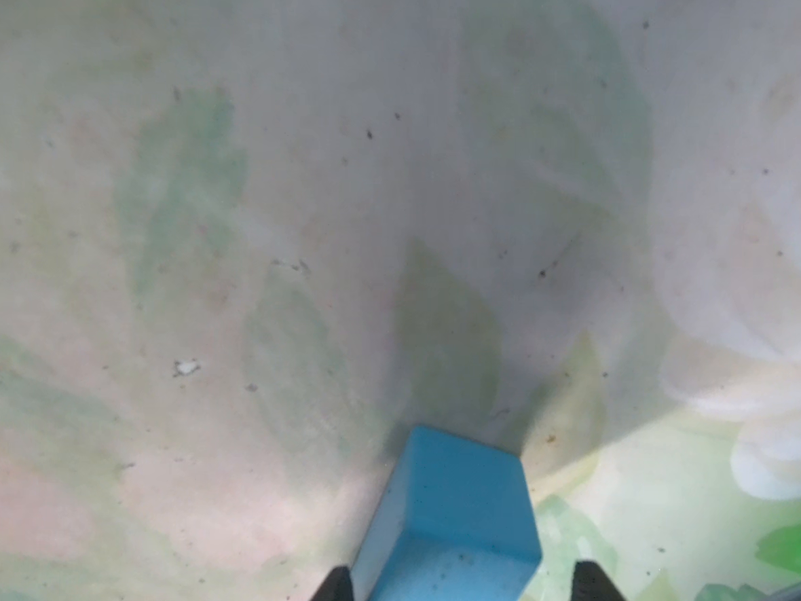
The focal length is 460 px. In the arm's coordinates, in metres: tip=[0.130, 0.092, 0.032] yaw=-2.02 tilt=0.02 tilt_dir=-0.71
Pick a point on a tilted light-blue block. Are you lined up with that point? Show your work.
Tilted light-blue block: at (446, 570)
Going straight down, the gripper lands at: (453, 576)
Gap right in the picture ≈ -0.002 m
Gap up in the picture ≈ 0.010 m
Picture right, in the arm's axes = (cos(yaw), sin(yaw)) = (cos(-2.02), sin(-2.02)) = (-0.434, -0.901)
Picture up, in the arm's axes = (-sin(yaw), cos(yaw)) = (0.901, -0.434)
Move = gap right × picture right + gap up × picture up = -0.002 × (-0.434, -0.901) + 0.010 × (0.901, -0.434) = (0.010, -0.003) m
Goal = tip + move = (0.130, 0.092) + (0.010, -0.003) = (0.140, 0.089) m
Length of the move = √(0.010² + (-0.003)²) = 0.010 m
Lined up (within 0.02 m)? 0.010 < 0.02, so yes
